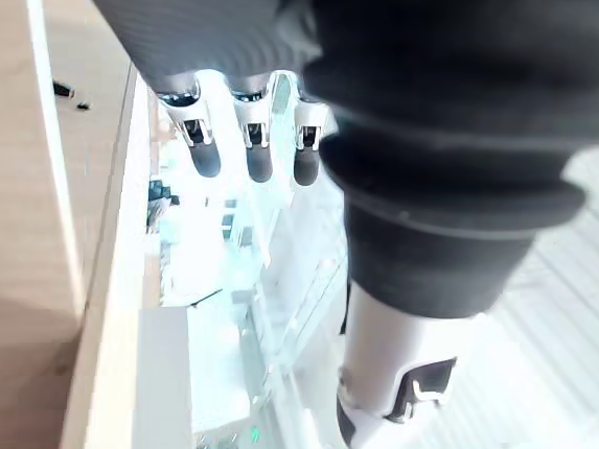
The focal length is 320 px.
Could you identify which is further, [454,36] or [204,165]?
[204,165]

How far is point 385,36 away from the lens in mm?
45

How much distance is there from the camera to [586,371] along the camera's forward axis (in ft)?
5.463

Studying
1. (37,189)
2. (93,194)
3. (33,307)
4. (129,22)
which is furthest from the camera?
(93,194)

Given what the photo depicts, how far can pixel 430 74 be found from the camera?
0.144 ft

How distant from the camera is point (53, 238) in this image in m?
0.227

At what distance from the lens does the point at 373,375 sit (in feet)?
0.249

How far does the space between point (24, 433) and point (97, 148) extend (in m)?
0.334

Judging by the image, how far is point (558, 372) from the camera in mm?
1756

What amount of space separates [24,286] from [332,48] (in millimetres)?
297

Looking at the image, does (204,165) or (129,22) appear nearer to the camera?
(129,22)

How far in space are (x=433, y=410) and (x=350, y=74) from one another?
0.080 metres

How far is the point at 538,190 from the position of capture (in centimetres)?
4.9

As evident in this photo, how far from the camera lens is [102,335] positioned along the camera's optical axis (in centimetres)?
26.6

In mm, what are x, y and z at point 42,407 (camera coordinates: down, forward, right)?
(181, 303, -254)

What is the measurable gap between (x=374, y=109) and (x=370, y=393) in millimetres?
67

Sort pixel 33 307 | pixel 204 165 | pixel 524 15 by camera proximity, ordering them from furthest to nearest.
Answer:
pixel 33 307
pixel 204 165
pixel 524 15

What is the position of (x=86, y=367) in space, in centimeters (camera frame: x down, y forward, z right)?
(11.3, 24.5, -16.9)

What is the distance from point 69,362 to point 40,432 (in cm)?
8.7

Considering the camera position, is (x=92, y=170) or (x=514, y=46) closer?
(x=514, y=46)

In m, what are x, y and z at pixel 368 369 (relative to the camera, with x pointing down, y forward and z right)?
(0.035, 0.076, 0.017)

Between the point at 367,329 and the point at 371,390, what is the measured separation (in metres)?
0.018

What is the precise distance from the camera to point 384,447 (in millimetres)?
86
